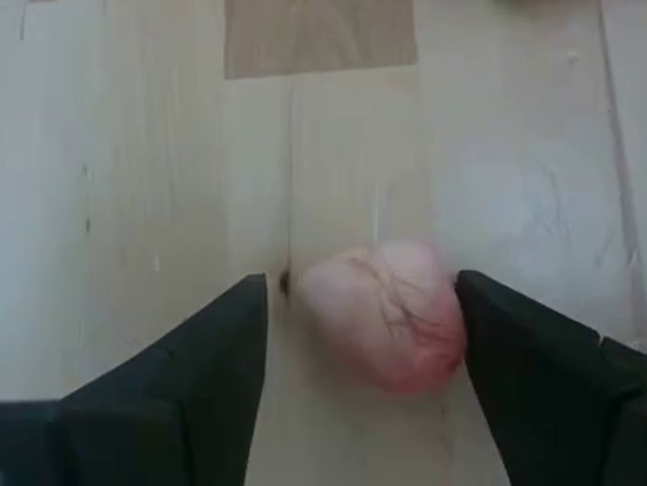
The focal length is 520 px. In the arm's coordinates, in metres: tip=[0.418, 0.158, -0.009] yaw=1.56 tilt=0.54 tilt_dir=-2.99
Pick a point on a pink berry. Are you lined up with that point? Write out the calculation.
Pink berry: at (383, 314)
Spot straight below the gripper: (365, 291)
Gap right in the picture ≈ 0.003 m
Gap up in the picture ≈ -0.004 m
Picture right, in the arm's axes = (cos(yaw), sin(yaw)) = (cos(1.56), sin(1.56)) = (0.011, 1.000)
Picture up, in the arm's axes = (-sin(yaw), cos(yaw)) = (-1.000, 0.011)
Move = gap right · picture right + gap up · picture up = 0.003 · (0.011, 1.000) + (-0.004) · (-1.000, 0.011) = (0.004, 0.003) m
Target = tip + move = (0.418, 0.158) + (0.004, 0.003) = (0.422, 0.161) m
Distance to move = √(0.004² + 0.003²) = 0.005 m
Lined up (within 0.02 m)? 0.005 < 0.02, so yes
